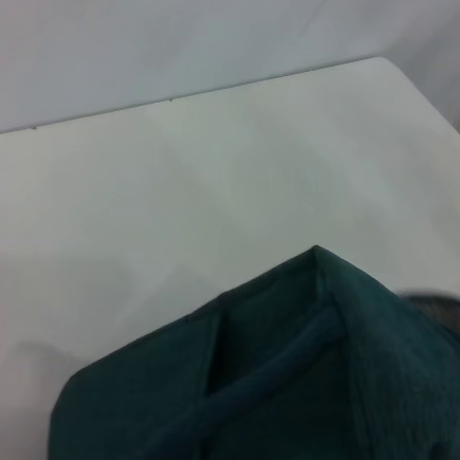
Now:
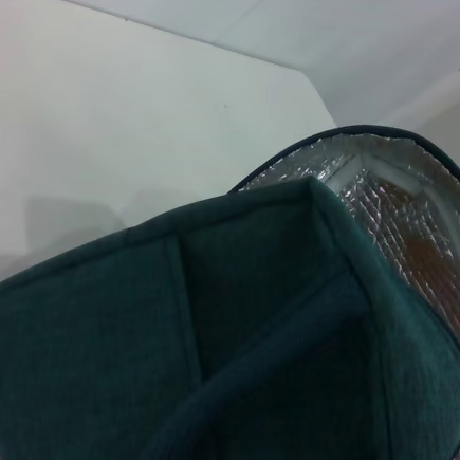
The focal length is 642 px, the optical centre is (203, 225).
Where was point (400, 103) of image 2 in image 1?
out of view
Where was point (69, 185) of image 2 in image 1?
[134, 319]
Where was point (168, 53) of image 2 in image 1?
[221, 113]
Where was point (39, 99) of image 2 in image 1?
[93, 237]
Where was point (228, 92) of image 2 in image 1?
[295, 126]
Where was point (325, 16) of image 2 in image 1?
[386, 6]
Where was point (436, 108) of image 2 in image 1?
out of view
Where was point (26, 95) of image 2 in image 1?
[79, 239]
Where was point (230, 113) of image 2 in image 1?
[298, 151]
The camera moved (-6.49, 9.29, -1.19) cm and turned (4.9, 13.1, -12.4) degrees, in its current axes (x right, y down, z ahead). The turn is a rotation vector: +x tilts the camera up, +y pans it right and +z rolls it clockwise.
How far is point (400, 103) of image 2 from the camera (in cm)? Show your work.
Match in image 1: out of view, so can't triangulate
Depth ≈ 119.1 cm
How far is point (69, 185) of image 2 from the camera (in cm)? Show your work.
Match in image 1: (134, 319)
Lens distortion: small
With the camera's turn undone = (134, 319) rotated by (-4.9, -13.1, 12.4) degrees = (-49, 348)
Disparity in y = 348 - 185 = 163 px
Pixels from centre = 348 - 225 = 123 px
Depth = (focal length · move down - pixels from centre · move ahead) / disparity = (642 · 9.29 - 123 · (-1.19)) / 163 = (5964.18 - (-146.37)) / 163 = 6110.55 / 163 = 37.5 cm
